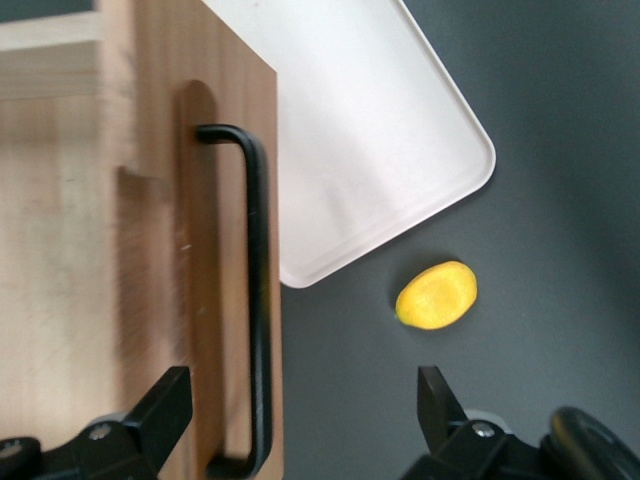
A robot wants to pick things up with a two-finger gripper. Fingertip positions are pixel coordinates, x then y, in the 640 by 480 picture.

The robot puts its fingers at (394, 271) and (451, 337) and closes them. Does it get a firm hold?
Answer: Yes

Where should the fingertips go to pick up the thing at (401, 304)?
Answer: [[414, 263], [457, 324]]

